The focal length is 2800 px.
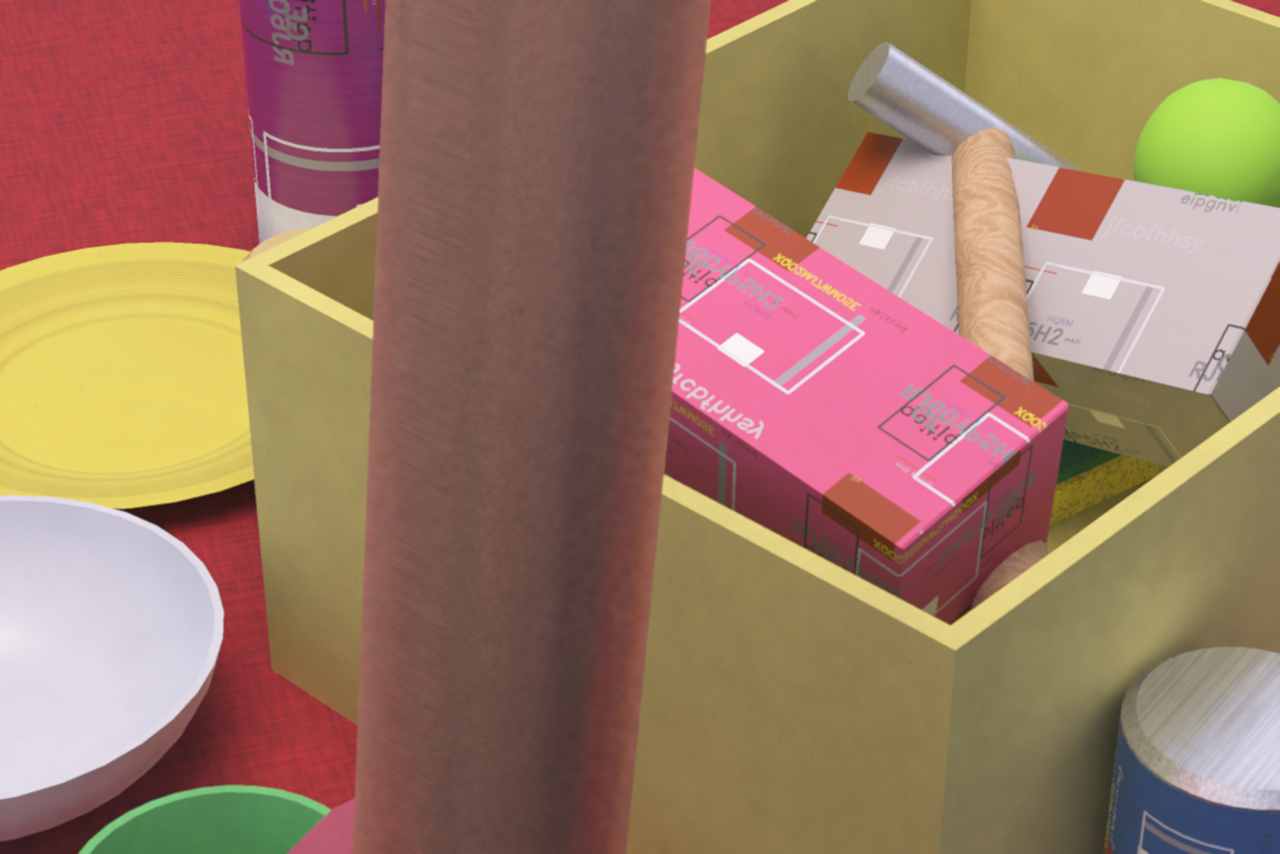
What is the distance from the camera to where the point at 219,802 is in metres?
0.838

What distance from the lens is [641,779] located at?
2.904ft

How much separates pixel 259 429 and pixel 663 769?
193 millimetres

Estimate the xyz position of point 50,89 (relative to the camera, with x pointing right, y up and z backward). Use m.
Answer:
(-0.296, 0.170, -1.409)

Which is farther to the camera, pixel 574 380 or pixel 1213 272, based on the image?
pixel 1213 272

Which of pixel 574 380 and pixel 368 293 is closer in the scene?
pixel 574 380

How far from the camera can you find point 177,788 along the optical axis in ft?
3.170

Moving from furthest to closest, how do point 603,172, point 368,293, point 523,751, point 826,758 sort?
point 368,293 > point 826,758 > point 523,751 > point 603,172

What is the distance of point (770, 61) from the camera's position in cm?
109.1

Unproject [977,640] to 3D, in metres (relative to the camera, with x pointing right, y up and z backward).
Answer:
(0.092, -0.058, -0.763)

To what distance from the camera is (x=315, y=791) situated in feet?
3.166

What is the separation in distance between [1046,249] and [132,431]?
38.1 centimetres

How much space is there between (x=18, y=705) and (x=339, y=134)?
1.031 ft

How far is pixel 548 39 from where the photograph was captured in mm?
549

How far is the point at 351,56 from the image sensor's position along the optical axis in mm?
1177

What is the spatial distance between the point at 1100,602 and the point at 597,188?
29.9 cm

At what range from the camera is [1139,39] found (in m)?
1.127
